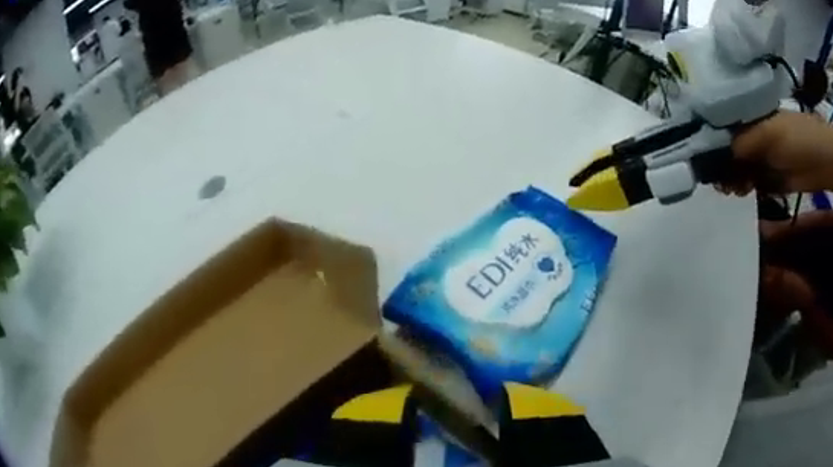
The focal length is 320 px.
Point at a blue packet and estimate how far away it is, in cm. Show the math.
Pixel: (502, 296)
Opposite edges: (453, 237), (576, 340)
Apparent size = √((576 − 453)² + (340 − 237)²) = 160 px
Real size ≈ 11.8 cm
Depth = focal length × real size / apparent size = 320 × 11.8 / 160 = 23.6 cm
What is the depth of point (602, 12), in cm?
168.9
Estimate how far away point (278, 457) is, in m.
0.123
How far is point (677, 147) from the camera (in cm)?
17.0
